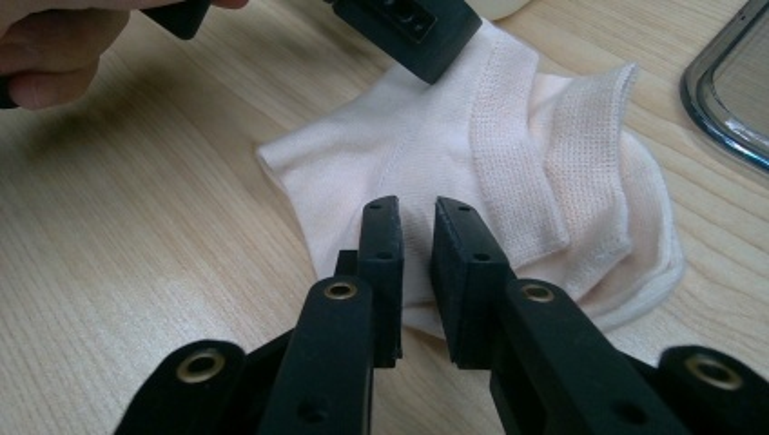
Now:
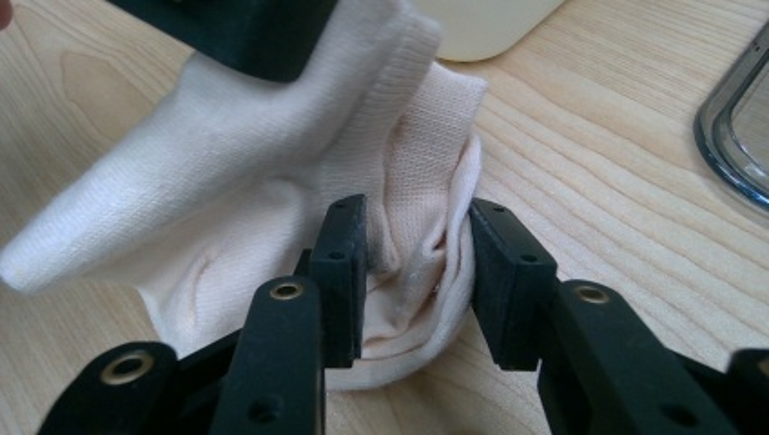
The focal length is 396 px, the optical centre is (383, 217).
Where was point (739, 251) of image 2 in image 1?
[711, 190]
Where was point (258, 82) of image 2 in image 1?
moved
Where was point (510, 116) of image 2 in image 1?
hidden
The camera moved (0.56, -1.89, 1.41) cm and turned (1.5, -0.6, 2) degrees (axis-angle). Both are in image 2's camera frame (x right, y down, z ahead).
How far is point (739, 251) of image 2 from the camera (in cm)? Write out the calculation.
In image 1: (711, 190)
Lens distortion: small
With the camera's turn undone = (711, 190) rotated by (-1.5, 0.6, -2) degrees = (716, 189)
Parallax in y = 189 − 251 = -62 px
Pixels from centre = 189 − 217 = -28 px
Depth = (focal length × move down − pixels from centre × move ahead) ÷ parallax = (396 × (-1.89) − (-28) × 1.41) ÷ (-62) = (-748.44 − (-39.48)) ÷ (-62) = -708.96 ÷ (-62) = 11.4 cm
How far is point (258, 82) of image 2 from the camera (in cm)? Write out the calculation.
In image 1: it moved, so can't triangulate
Depth ≈ 7.0 cm
